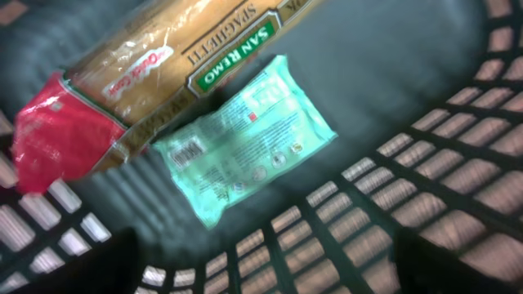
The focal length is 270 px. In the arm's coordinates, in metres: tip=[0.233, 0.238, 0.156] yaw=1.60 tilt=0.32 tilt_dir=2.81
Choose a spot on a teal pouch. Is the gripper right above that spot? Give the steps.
Teal pouch: pixel (246, 143)
Where the gripper would land: (244, 165)
Offset right in the picture ≈ 0.002 m
Offset up in the picture ≈ 0.019 m
Picture right, in the arm's axes = (cos(yaw), sin(yaw)) = (cos(1.60), sin(1.60)) = (-0.029, 1.000)
Picture up, in the arm's axes = (-sin(yaw), cos(yaw)) = (-1.000, -0.029)
Move = offset right * picture right + offset up * picture up = 0.002 * (-0.029, 1.000) + 0.019 * (-1.000, -0.029) = (-0.019, 0.001) m
Target = tip + move = (0.233, 0.238) + (-0.019, 0.001) = (0.214, 0.239) m
Length of the move = sqrt((-0.019)^2 + 0.001^2) = 0.019 m
Lined up (within 0.02 m)? 0.019 < 0.02, so yes
